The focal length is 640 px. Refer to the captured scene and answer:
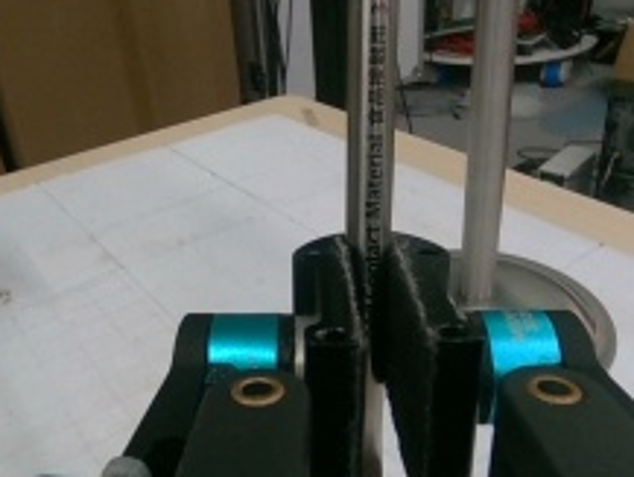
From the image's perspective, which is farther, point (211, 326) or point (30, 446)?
point (30, 446)

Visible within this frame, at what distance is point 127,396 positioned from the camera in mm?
319

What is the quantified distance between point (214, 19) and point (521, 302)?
1.788 metres

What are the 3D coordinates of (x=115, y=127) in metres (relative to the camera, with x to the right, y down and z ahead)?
(-0.594, -0.326, 1.868)

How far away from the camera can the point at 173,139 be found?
0.704 m

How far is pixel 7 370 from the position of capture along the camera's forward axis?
1.131 ft

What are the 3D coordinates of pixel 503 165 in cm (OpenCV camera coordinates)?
(9.1, -3.5, 31.4)

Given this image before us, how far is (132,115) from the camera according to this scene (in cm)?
188.5

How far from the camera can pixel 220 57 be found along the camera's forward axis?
1.990 m

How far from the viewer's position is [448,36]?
2.964 m

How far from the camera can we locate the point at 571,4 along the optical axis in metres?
2.936

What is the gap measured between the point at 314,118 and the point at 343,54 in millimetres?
727

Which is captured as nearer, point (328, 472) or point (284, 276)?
point (328, 472)

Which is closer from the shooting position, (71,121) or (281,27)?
(281,27)

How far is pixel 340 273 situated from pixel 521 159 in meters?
2.158

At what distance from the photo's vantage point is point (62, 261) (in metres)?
0.446

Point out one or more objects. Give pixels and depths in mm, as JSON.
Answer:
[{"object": "ladle shaft", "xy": [369, 92], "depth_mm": 97}]

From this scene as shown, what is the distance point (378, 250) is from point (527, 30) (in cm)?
294.1
